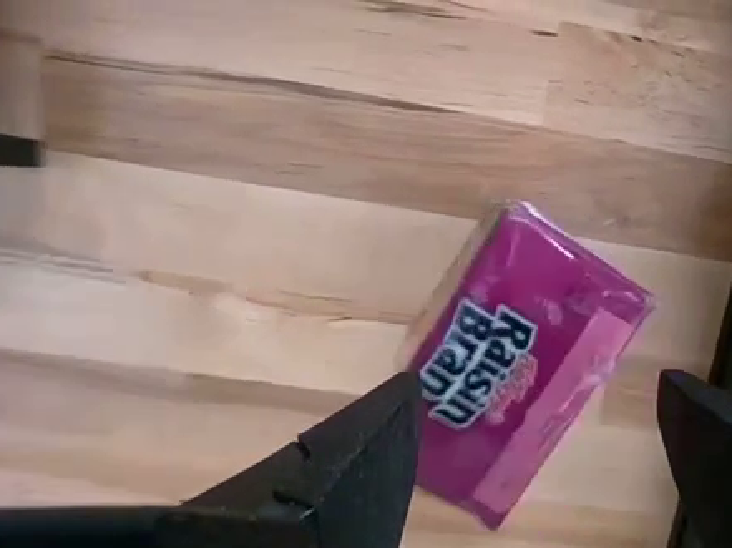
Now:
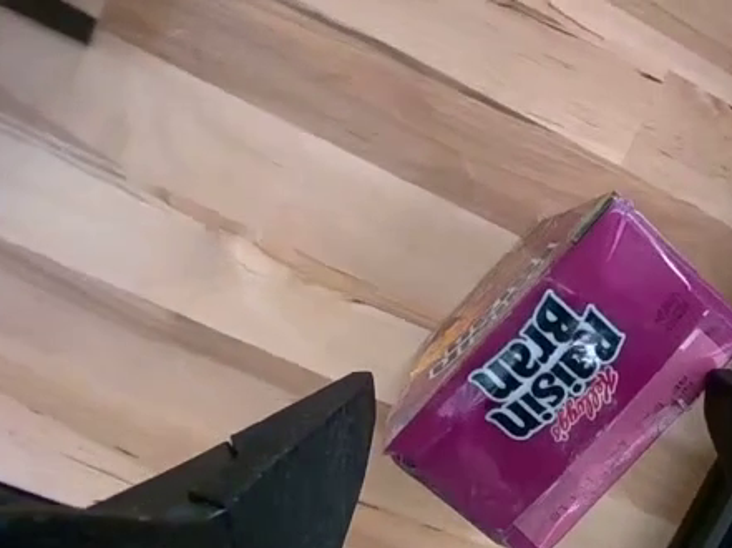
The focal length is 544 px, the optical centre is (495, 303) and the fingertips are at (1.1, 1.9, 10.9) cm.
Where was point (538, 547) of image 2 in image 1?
[497, 511]
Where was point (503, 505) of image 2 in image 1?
[461, 483]
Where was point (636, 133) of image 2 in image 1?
[546, 90]
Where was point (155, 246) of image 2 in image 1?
[149, 321]
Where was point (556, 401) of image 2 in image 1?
[487, 390]
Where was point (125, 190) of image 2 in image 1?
[110, 280]
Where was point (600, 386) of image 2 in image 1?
[522, 372]
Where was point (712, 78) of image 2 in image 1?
[605, 15]
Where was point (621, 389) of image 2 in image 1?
[541, 371]
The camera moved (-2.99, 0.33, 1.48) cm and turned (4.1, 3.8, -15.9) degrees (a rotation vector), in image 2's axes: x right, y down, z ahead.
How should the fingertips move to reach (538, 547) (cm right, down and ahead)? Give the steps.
Same point in image 1: (497, 511)
Lens distortion: small
Corrected for the turn = (497, 511) rotated by (-4.1, -3.8, 15.9) degrees = (396, 545)
Parallax in x = 396 - 538 = -142 px
Pixels from centre = 396 - 495 = -99 px
Depth = (focal length × move right - pixels from centre × move ahead) / parallax = (544 × (-2.99) - (-99) × 1.48) / (-142) = (-1626.56 - (-146.52)) / (-142) = -1480.04 / (-142) = 10.4 cm
Right of the camera = (x - centre x) × depth / focal length = (538 - 495) × 10.4 / 544 = 0.8 cm
Down from the camera = (y - centre y) × depth / focal length = (547 - 303) × 10.4 / 544 = 4.7 cm
From the fingertips = (right, down, depth) - fingertips = (0.8, 4.7, 10.4) - (1.1, 1.9, 10.9) = (-0.3, 2.8, -0.5) cm
Would the fingertips close on that exact spot? no
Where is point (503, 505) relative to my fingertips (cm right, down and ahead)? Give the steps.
Same point in image 1: (461, 483)
Lens distortion: small
Corrected for the turn = (461, 483) rotated by (-4.1, -3.8, 15.9) degrees = (368, 507)
Parallax in x = 368 - 503 = -135 px
Pixels from centre = 368 - 495 = -127 px
Depth = (focal length × move right - pixels from centre × move ahead) / parallax = (544 × (-2.99) - (-127) × 1.48) / (-135) = (-1626.56 - (-187.96)) / (-135) = -1438.6 / (-135) = 10.7 cm
Right of the camera = (x - centre x) × depth / focal length = (503 - 495) × 10.7 / 544 = 0.2 cm
Down from the camera = (y - centre y) × depth / focal length = (505 - 303) × 10.7 / 544 = 4.0 cm
From the fingertips = (right, down, depth) - fingertips = (0.2, 4.0, 10.7) - (1.1, 1.9, 10.9) = (-0.9, 2.1, -0.2) cm
Would the fingertips close on that exact spot? no
